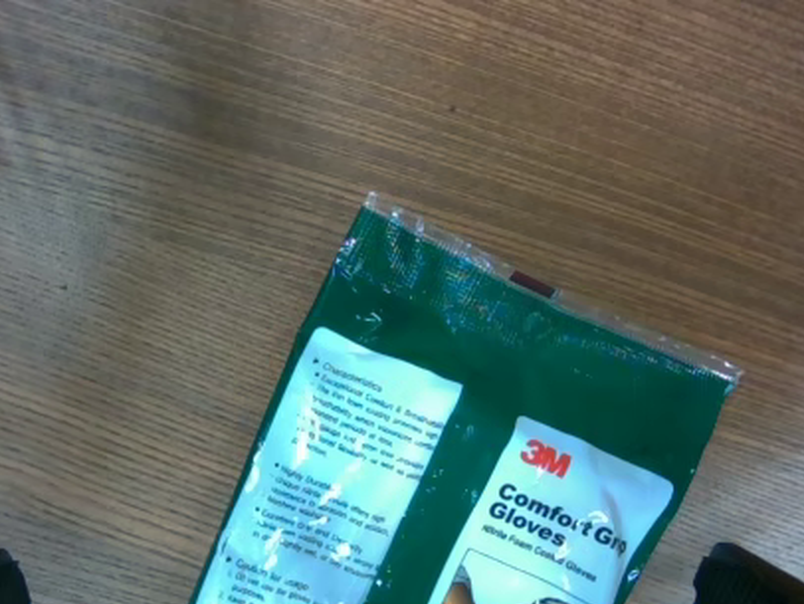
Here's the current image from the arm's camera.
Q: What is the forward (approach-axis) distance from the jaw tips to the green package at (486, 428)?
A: The green package at (486, 428) is 4.2 inches ahead.
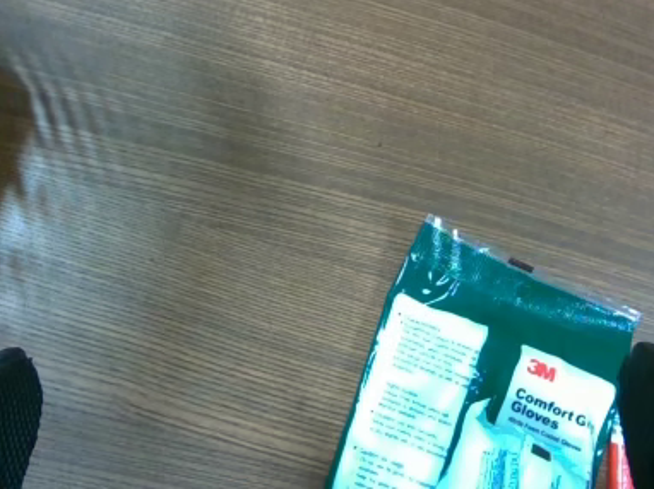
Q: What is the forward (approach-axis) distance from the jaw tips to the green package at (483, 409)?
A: The green package at (483, 409) is 5.2 inches ahead.
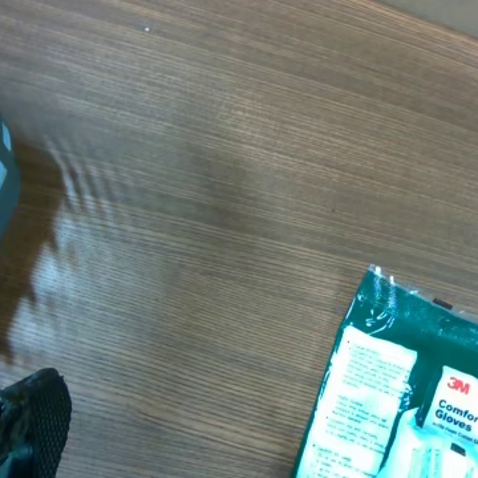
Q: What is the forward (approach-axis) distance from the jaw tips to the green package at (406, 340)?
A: The green package at (406, 340) is 6.5 inches ahead.
